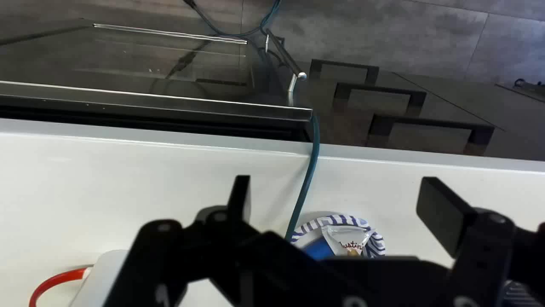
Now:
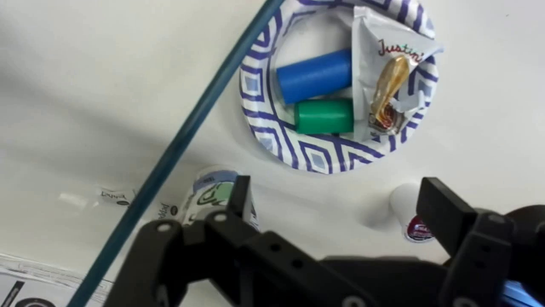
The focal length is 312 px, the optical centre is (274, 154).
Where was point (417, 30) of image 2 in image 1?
[357, 226]
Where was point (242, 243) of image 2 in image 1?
on the gripper
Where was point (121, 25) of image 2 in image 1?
hidden
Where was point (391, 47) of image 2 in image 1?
[345, 245]
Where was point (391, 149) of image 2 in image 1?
hidden
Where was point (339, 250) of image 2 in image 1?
out of view
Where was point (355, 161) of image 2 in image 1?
hidden
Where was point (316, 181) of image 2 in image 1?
hidden
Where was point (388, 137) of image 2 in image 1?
hidden
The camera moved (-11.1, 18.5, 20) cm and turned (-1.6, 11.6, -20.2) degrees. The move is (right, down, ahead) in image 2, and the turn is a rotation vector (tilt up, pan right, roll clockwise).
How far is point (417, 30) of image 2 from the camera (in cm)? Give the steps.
Match in image 1: (357, 226)
Lens distortion: small
With the camera's turn undone = (357, 226) rotated by (1.6, -11.6, 20.2) degrees = (266, 228)
Disparity in y = 228 - 30 = 198 px
Pixels from centre = 228 - 154 = 74 px
Depth = (focal length · move down - pixels from centre · move ahead) / disparity = (312 · 18.5 - 74 · 20) / 198 = (5772 - 1480) / 198 = 4292 / 198 = 21.7 cm
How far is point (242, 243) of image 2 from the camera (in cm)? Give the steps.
Match in image 1: it moves with the camera, so can't triangulate
Estimated depth ≈ 9.4 cm
